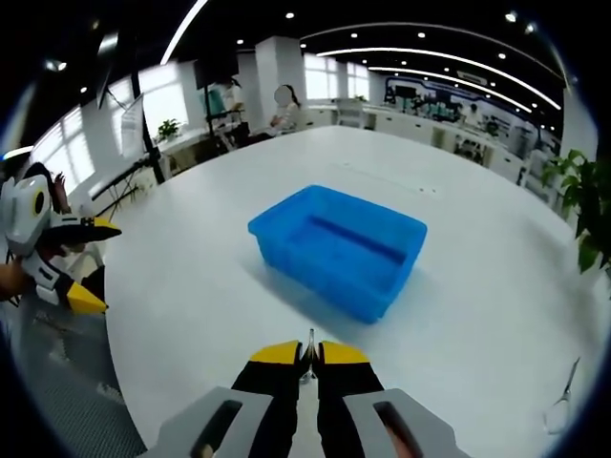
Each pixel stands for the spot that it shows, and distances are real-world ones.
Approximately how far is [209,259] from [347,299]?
0.19 m

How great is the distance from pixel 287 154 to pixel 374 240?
45.5cm

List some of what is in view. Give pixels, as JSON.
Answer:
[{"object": "tweezers", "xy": [310, 342]}]

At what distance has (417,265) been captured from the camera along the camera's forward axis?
0.22m

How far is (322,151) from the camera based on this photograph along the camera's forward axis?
0.58 metres

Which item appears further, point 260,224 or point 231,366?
point 260,224

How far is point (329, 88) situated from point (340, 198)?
5928 millimetres

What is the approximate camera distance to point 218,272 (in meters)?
0.23

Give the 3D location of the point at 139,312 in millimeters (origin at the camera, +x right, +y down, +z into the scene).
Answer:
(-218, 87, 184)

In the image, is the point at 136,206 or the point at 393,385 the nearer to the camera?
the point at 393,385

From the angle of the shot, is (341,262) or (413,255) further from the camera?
(341,262)

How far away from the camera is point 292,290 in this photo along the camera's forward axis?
210mm

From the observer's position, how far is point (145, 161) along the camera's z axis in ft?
1.64

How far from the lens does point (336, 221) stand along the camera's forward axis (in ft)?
0.91

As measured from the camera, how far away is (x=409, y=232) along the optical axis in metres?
0.21

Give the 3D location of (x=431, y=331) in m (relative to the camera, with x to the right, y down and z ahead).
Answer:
(0.122, 0.085, 0.158)

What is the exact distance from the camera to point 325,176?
1.386 feet

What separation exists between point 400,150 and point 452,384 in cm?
69.9
